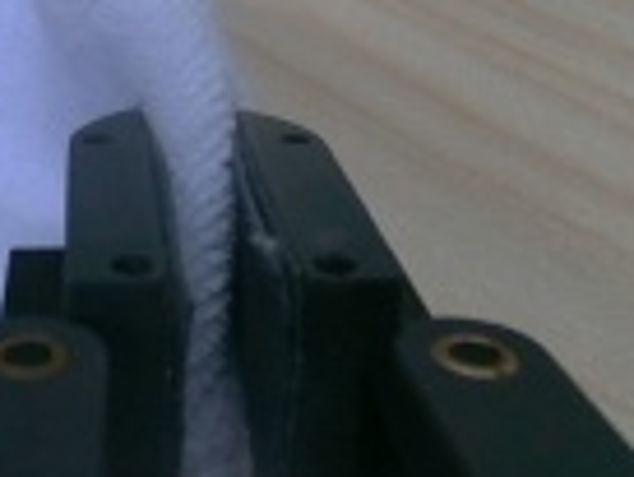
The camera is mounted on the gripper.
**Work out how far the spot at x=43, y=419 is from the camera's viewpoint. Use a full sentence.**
From the lens, the spot at x=43, y=419 is about 6.1 cm away.

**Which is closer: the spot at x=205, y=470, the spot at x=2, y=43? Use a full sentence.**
Looking at the spot at x=205, y=470 and the spot at x=2, y=43, what sits nearer the lens is the spot at x=205, y=470.

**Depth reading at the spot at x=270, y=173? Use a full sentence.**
The distance from the camera to the spot at x=270, y=173 is 9.0 cm.

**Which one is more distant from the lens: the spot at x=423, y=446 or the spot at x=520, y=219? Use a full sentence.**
Comparing how far the spot at x=423, y=446 and the spot at x=520, y=219 are from the camera, the farther is the spot at x=520, y=219.

